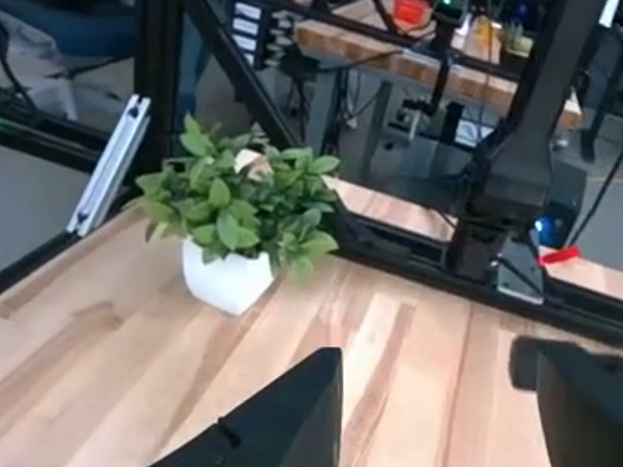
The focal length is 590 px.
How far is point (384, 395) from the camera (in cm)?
48.0
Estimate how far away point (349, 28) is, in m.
1.60
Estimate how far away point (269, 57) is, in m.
1.66
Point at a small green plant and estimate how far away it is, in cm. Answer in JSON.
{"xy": [249, 211], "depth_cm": 43.1}
